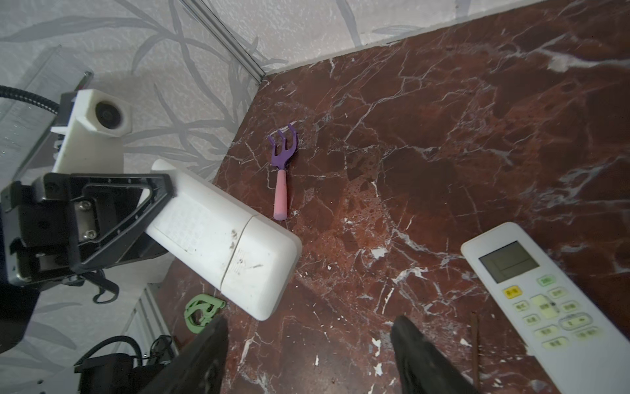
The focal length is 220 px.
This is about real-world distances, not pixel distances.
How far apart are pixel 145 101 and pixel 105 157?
19.96 inches

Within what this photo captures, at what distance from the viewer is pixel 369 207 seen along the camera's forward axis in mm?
332

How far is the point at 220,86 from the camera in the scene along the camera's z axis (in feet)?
2.34

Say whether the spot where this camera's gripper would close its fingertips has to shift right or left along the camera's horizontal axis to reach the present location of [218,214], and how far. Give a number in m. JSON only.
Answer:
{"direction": "left", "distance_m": 0.057}

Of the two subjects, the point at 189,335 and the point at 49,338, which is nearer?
the point at 189,335

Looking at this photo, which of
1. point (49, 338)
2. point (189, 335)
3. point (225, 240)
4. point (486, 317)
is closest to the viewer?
point (189, 335)

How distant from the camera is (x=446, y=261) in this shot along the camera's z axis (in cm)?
25.2

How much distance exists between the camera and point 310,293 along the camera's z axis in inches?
13.31

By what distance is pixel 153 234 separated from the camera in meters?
0.16

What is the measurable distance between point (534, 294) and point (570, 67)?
9.61 inches

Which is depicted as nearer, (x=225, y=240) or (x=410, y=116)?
(x=225, y=240)

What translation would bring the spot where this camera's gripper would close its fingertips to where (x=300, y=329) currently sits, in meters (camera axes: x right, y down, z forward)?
(-0.008, 0.130, 0.231)

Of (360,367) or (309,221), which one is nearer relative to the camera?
(360,367)

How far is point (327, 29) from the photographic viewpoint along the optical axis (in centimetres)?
51.9

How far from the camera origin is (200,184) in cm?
15.6

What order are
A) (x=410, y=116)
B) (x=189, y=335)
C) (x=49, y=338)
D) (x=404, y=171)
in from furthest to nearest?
(x=49, y=338) > (x=410, y=116) > (x=404, y=171) > (x=189, y=335)

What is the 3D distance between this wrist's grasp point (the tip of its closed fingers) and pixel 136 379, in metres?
0.06

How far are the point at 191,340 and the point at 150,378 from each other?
0.02 m

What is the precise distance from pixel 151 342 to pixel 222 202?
0.61m

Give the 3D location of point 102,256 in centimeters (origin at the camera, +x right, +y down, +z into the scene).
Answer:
(-14.4, 3.8, 15.7)

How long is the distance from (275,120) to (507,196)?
0.50 metres

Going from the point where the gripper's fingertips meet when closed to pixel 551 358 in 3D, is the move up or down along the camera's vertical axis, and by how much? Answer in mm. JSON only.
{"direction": "down", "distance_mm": 67}

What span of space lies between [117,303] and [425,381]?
83.9cm

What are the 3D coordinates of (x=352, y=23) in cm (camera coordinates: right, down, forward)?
(10.0, -35.6, 48.2)

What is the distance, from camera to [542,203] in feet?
0.73

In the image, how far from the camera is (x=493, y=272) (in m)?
0.21

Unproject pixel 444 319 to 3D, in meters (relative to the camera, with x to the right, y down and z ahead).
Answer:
(0.145, 0.119, 0.234)
